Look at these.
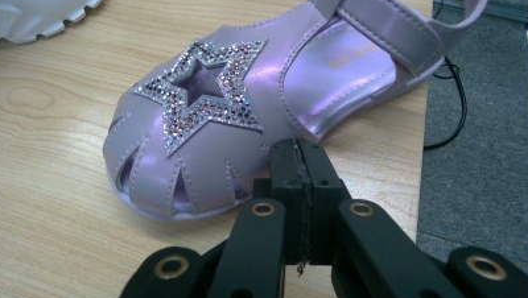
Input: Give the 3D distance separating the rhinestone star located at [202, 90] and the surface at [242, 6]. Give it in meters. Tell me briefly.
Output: Straight line: 0.110 m.
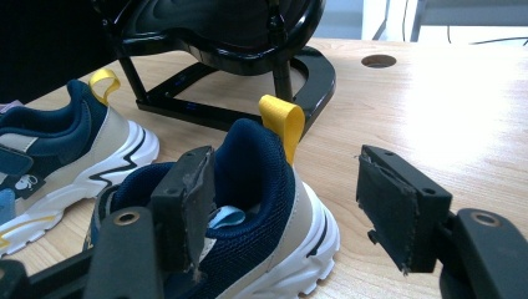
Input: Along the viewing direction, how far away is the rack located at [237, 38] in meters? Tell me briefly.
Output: The camera is 0.249 m from the rack located at [237, 38].
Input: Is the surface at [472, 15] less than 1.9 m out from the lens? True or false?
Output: True
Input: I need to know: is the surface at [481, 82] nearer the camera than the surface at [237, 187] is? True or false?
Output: False
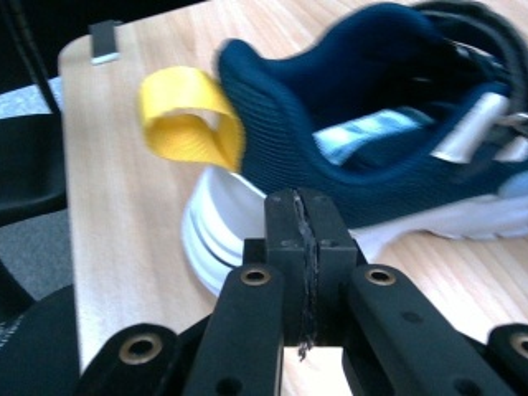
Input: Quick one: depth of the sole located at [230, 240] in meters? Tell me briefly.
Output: Roughly 0.135 m from the viewpoint.
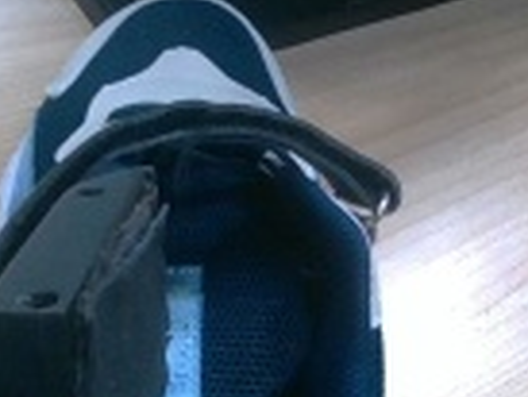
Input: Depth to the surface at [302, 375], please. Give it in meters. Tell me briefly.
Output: Roughly 0.169 m from the viewpoint.
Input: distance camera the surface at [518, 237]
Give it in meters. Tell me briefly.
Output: It's about 0.294 m away.
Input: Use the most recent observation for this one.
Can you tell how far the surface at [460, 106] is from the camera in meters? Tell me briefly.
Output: It's 0.331 m away.
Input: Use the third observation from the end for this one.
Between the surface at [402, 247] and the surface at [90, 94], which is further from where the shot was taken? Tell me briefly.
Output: the surface at [90, 94]
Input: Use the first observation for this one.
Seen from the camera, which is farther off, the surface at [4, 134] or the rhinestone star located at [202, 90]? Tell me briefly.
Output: The surface at [4, 134] is further.
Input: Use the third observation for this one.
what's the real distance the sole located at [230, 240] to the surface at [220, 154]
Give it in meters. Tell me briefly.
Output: Somewhere around 0.042 m.
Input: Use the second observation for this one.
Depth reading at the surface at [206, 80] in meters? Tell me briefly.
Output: 0.453 m.
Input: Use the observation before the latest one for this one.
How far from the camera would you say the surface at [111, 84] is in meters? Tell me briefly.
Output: Roughly 0.262 m from the viewpoint.
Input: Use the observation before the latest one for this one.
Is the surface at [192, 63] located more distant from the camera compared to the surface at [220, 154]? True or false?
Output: True
